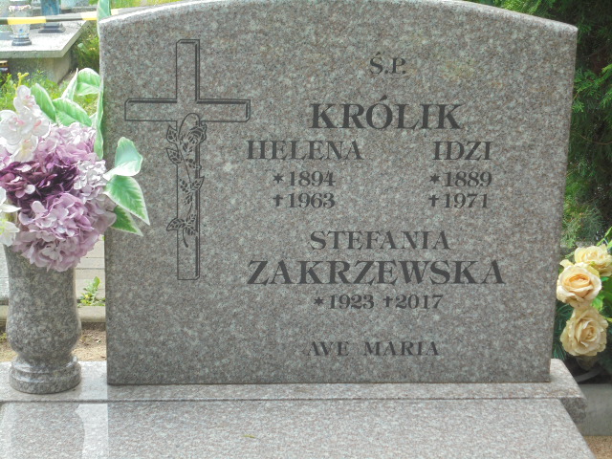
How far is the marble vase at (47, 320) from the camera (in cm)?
216.7
